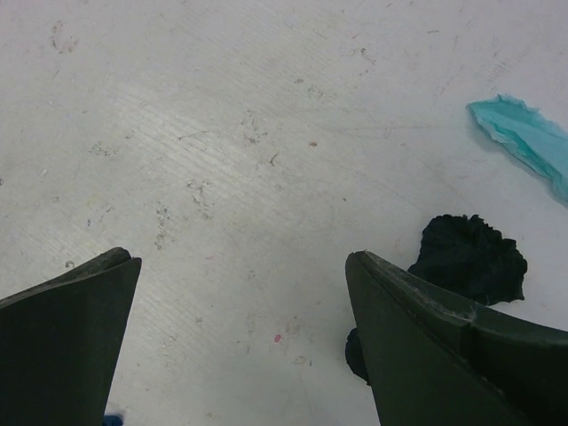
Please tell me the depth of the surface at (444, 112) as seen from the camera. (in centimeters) 27.1
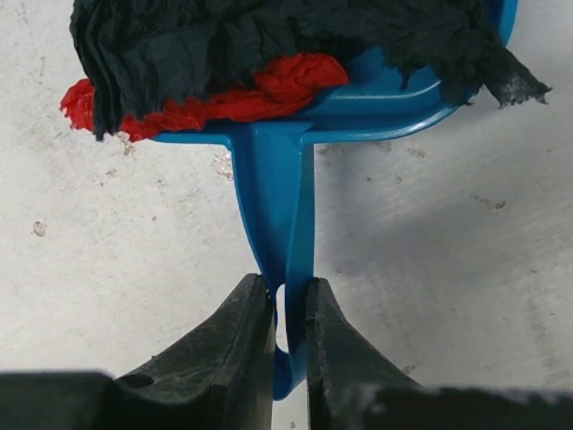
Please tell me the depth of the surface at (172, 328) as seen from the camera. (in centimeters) 21.6
